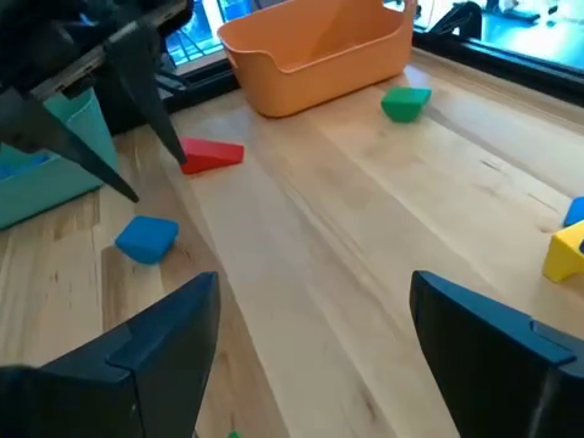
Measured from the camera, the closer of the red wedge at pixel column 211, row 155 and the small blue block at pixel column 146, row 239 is the small blue block.
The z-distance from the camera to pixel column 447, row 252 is 24.6 cm.
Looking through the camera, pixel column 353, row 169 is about 33.0 cm away.
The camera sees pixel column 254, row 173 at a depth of 35.6 cm.
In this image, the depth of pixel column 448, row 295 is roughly 8.9 cm.
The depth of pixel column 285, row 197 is 32.0 cm.
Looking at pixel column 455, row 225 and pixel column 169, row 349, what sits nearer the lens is pixel column 169, row 349.
